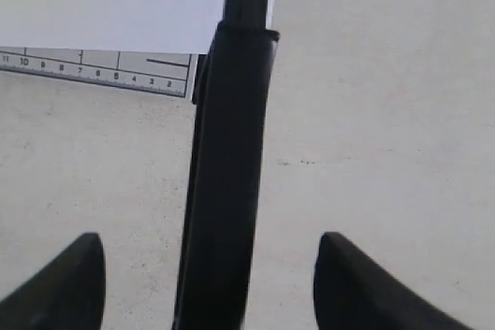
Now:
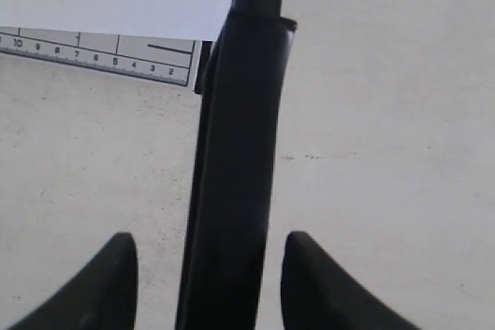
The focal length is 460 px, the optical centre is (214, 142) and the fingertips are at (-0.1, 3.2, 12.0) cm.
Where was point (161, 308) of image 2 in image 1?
[165, 314]
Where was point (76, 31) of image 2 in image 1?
[78, 49]
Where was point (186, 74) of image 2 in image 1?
[184, 86]
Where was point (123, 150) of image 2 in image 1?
[125, 162]
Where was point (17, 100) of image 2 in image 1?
[23, 116]
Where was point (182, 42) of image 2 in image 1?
[180, 56]
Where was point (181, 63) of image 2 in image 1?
[178, 75]
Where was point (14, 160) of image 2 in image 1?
[21, 174]
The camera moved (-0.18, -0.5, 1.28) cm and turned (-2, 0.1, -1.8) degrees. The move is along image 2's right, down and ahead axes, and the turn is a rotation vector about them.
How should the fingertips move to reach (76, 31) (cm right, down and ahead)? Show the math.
Match in image 1: (78, 49)
Lens distortion: small
Without the rotation = (78, 49) rotated by (2, -0.1, 1.8) degrees = (79, 28)
Parallax in x = 79 - 76 = 3 px, too small to triangulate
Depth: about 24.5 cm
Right of the camera = (x - centre x) * depth / focal length = (76 - 214) * 24.5 / 460 = -7.3 cm
Down from the camera = (y - centre y) * depth / focal length = (31 - 142) * 24.5 / 460 = -5.9 cm
Offset = (right, down, depth) - fingertips = (-7.3, -5.9, 24.5) - (-0.1, 3.2, 12.0) = (-7.2, -9.1, 12.5) cm
Between the fingers? no
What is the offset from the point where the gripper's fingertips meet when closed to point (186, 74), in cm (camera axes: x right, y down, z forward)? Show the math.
Match in image 1: (184, 86)
Lens distortion: small
Without the rotation = (184, 86) rotated by (2, -0.1, 1.8) degrees = (185, 69)
Parallax in y = 69 - 74 = -5 px, too small to triangulate
Depth: about 25.2 cm
Right of the camera = (x - centre x) * depth / focal length = (186 - 214) * 25.2 / 460 = -1.5 cm
Down from the camera = (y - centre y) * depth / focal length = (74 - 142) * 25.2 / 460 = -3.7 cm
Offset = (right, down, depth) - fingertips = (-1.5, -3.7, 25.2) - (-0.1, 3.2, 12.0) = (-1.4, -6.9, 13.2) cm
Between the fingers? no
